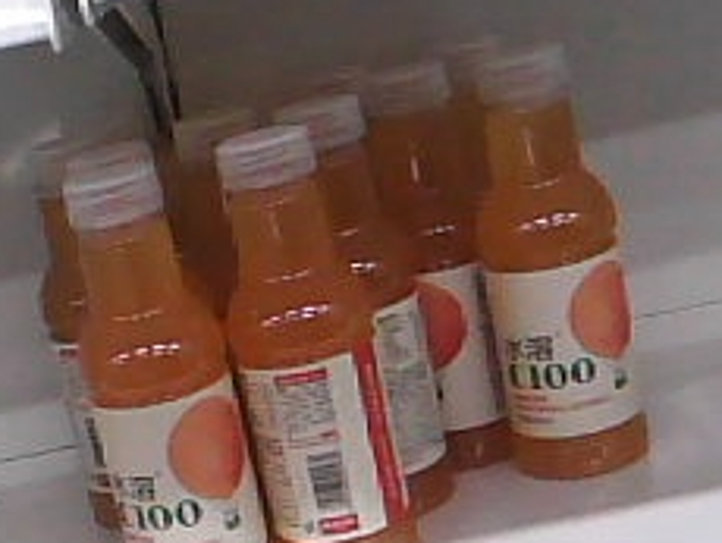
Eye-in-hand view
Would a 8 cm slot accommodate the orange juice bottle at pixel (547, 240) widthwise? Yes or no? yes
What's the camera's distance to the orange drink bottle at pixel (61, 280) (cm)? 73.2 cm
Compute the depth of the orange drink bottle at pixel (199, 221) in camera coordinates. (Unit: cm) 66.8 cm
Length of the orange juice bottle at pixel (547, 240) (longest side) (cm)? 19.6 cm
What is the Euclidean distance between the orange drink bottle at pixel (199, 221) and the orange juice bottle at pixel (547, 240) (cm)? 15.9 cm
